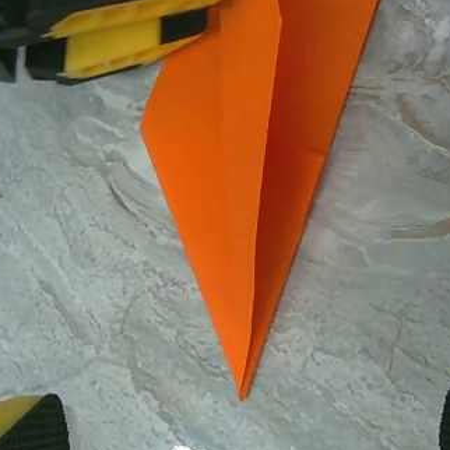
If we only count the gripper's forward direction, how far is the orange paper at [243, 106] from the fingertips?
5 in
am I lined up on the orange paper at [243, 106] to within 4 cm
Yes
